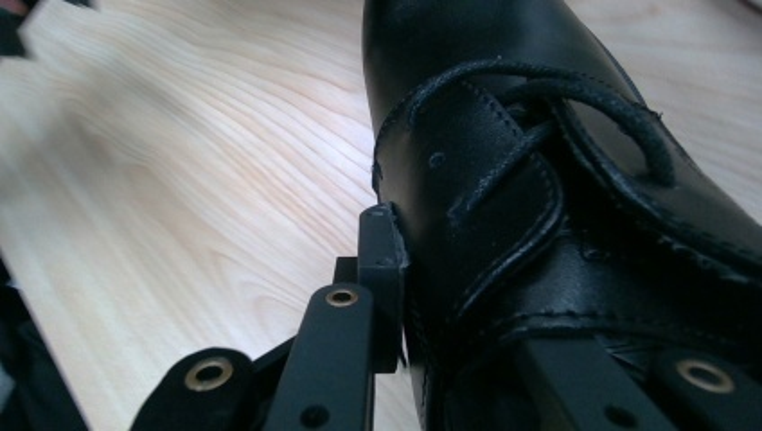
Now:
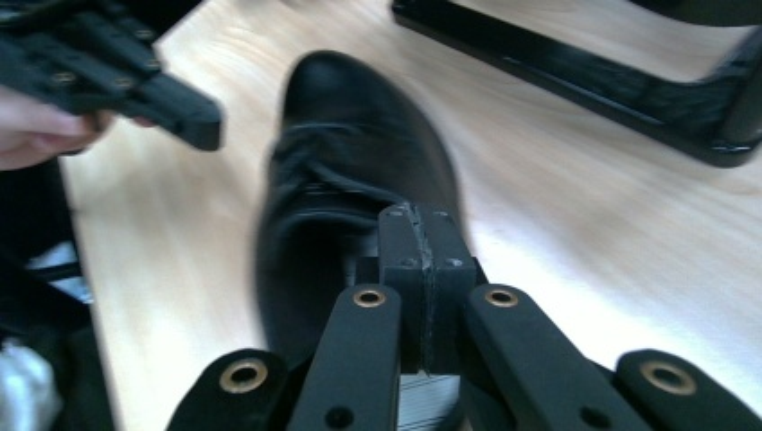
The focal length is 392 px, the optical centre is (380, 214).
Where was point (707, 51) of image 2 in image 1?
out of view
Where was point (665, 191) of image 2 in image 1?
hidden
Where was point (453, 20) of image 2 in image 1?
out of view
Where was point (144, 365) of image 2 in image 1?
[78, 319]
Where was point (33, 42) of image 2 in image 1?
out of view
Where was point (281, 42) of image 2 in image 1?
out of view
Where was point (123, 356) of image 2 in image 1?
[55, 319]
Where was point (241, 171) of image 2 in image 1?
[137, 118]
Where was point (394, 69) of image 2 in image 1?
out of view
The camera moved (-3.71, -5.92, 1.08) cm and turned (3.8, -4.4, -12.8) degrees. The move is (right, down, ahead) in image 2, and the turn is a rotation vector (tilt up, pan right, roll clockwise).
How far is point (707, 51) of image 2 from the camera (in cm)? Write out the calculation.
Match in image 1: out of view, so can't triangulate
Estimated depth ≈ 21.9 cm
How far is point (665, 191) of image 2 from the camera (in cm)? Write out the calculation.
Match in image 1: hidden, so can't triangulate
Estimated depth ≈ 19.5 cm
